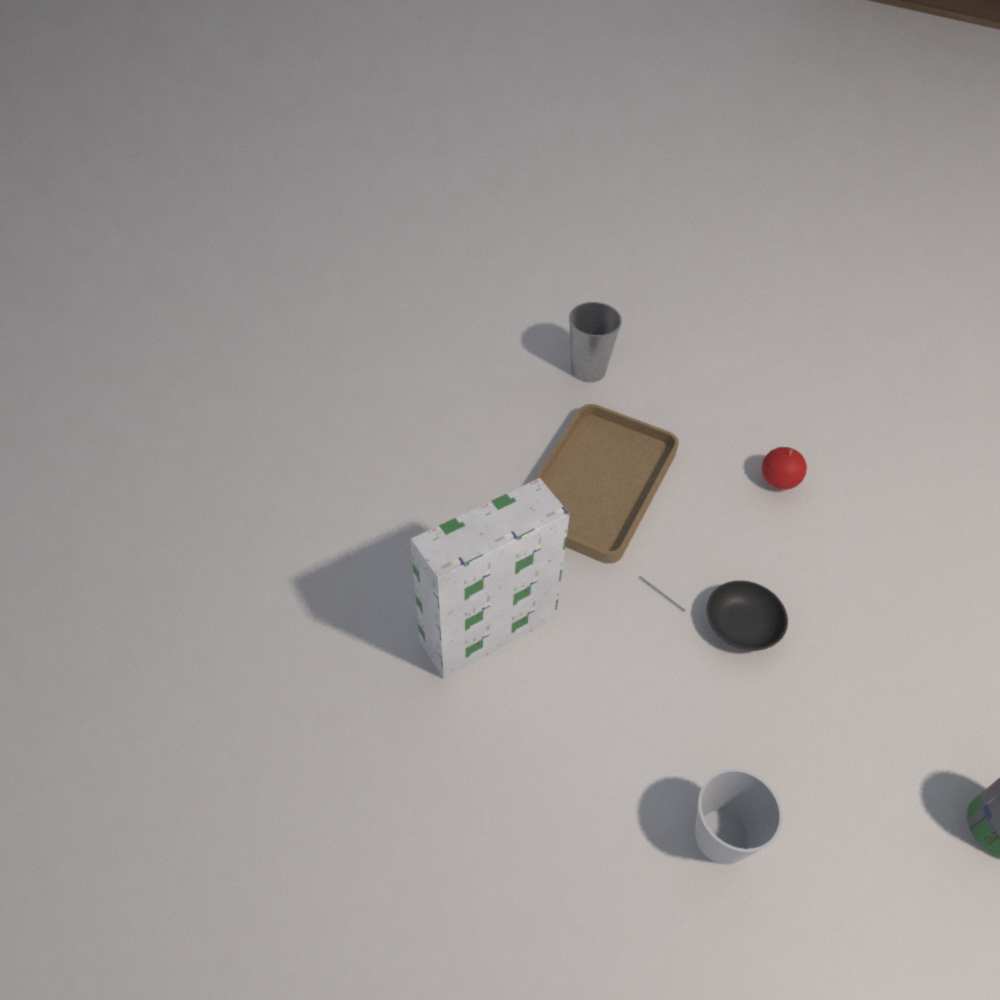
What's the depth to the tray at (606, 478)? 1274 millimetres
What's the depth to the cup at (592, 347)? 1330 millimetres
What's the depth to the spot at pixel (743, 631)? 1121 millimetres
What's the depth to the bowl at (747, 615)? 1136 millimetres
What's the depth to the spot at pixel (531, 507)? 964 millimetres
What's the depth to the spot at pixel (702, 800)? 927 millimetres
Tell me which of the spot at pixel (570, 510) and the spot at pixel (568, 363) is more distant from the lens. the spot at pixel (568, 363)
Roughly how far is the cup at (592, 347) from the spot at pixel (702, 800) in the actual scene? 677 millimetres
